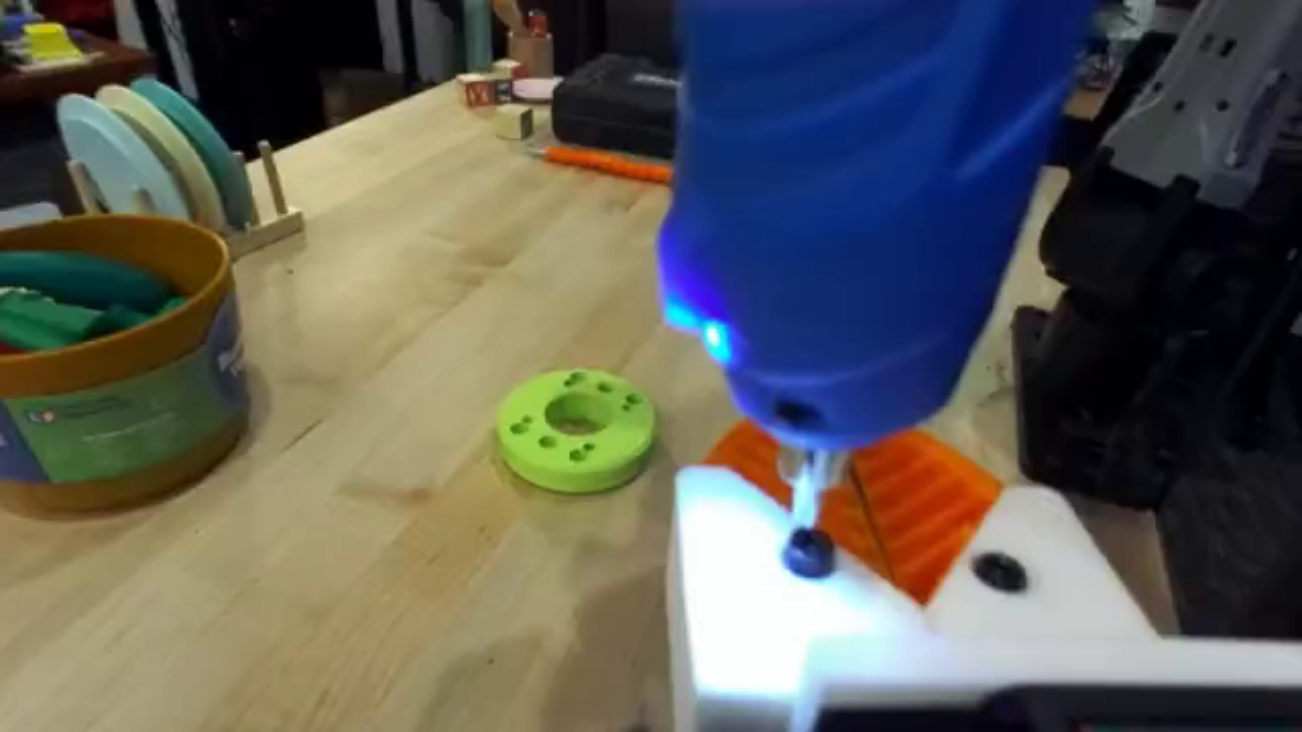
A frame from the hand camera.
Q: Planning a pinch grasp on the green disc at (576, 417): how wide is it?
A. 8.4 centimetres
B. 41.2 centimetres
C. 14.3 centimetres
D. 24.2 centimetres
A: A.
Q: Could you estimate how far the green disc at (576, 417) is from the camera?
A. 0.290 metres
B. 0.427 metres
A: B.
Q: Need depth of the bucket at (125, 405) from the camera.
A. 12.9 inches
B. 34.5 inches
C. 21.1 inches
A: A.
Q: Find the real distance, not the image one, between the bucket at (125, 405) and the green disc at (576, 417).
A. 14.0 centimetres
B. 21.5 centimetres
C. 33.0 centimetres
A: B.
